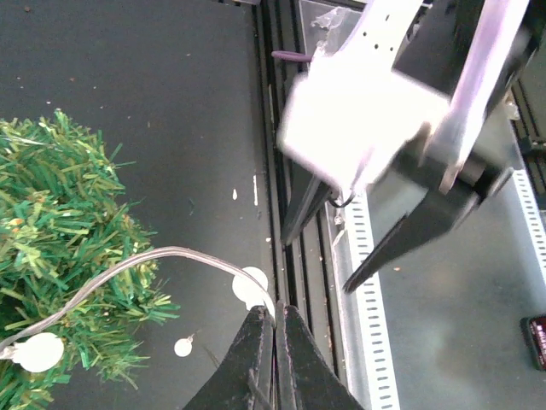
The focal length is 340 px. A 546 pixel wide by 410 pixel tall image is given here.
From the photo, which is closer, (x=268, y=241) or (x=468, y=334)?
(x=268, y=241)

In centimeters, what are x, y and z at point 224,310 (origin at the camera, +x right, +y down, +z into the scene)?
(-6.0, 12.5, 40.7)

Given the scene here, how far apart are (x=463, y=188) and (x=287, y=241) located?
105 mm

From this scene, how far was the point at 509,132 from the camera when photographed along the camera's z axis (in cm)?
67.2

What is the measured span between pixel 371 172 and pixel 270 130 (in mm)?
410

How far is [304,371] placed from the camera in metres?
0.058

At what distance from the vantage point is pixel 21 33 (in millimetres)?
436

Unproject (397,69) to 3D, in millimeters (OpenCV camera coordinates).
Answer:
(62, -69, 168)

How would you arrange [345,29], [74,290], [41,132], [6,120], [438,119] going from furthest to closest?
[345,29] → [6,120] → [41,132] → [74,290] → [438,119]

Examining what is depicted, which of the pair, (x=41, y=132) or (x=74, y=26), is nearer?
(x=41, y=132)

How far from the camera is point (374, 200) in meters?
0.520

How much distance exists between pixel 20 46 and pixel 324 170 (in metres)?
0.504

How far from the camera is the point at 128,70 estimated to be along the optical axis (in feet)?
1.528

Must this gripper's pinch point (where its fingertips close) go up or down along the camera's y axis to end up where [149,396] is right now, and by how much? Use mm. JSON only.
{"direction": "down", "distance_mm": 170}

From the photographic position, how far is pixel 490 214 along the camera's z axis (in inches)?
23.04

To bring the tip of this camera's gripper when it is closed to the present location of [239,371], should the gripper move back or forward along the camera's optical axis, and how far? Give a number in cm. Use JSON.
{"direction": "back", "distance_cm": 3.7}

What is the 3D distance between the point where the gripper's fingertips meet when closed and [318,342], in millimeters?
366

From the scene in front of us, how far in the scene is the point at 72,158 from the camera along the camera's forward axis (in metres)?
0.186

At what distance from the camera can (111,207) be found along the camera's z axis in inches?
7.64

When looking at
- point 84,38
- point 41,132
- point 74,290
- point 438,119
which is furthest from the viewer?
point 84,38

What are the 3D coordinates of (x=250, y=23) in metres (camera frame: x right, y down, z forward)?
(-0.040, -0.309, 0.560)

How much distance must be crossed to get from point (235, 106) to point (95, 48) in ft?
0.675

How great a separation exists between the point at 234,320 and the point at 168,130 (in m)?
0.265

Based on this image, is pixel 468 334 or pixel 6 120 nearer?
pixel 6 120

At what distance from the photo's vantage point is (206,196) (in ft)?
1.457

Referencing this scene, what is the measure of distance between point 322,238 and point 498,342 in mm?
324

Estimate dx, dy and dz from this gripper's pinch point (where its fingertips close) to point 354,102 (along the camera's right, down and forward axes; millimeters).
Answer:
(25, -66, 10)
